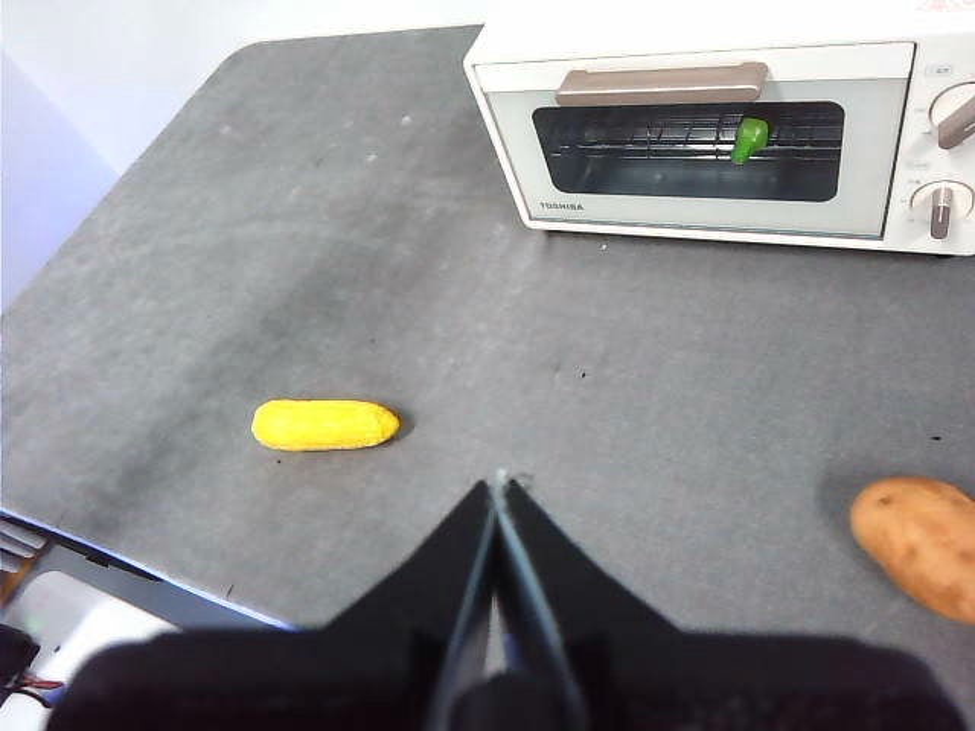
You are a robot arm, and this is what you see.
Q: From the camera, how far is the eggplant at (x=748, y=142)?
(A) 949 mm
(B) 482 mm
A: (B)
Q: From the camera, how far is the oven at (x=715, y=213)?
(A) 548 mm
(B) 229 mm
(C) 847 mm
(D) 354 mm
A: (A)
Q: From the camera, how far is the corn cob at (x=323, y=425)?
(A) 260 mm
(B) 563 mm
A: (B)
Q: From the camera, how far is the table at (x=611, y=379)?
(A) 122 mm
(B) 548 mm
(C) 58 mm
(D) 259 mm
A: (B)
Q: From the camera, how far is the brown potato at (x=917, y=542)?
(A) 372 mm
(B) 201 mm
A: (A)
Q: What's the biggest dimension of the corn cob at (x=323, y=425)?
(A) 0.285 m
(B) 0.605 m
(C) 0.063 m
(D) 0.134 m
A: (D)
